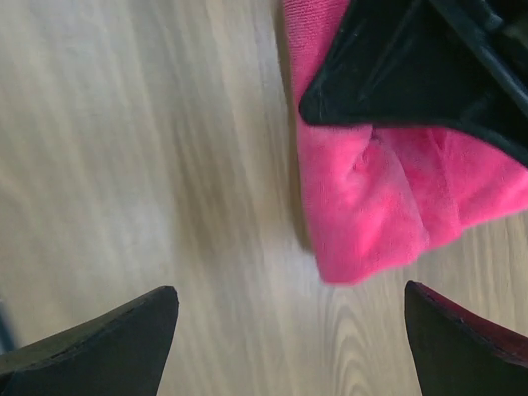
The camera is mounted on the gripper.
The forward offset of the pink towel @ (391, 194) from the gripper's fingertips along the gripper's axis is 0.071 metres.
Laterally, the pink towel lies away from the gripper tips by 0.052 metres right.
